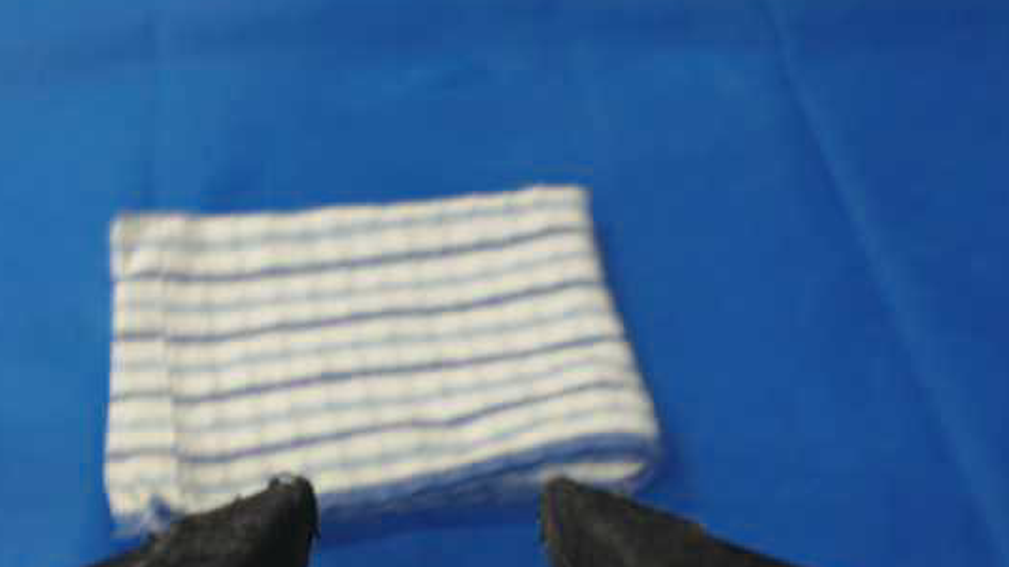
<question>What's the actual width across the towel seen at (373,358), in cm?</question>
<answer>18.0 cm</answer>
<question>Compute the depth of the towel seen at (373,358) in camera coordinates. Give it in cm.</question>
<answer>42.9 cm</answer>
